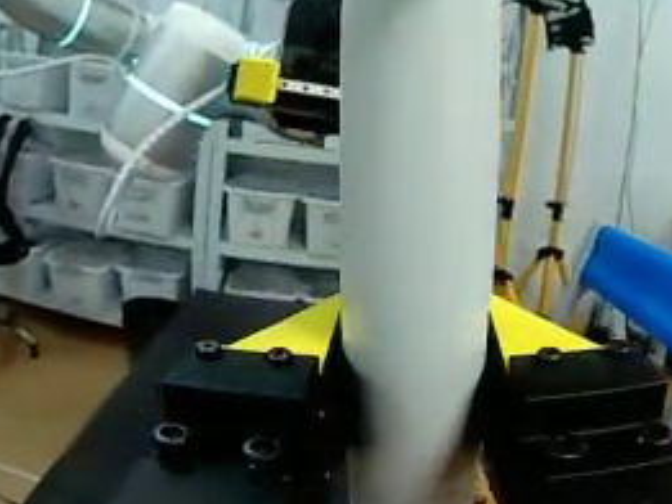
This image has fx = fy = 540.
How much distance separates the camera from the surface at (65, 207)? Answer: 217.5 cm.
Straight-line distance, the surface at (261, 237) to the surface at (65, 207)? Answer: 88.7 cm.
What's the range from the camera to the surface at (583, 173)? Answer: 257.8 cm.
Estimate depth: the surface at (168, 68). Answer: 49.8 cm.
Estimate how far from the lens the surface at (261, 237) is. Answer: 218.7 cm.
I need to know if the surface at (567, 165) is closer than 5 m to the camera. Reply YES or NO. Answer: YES.
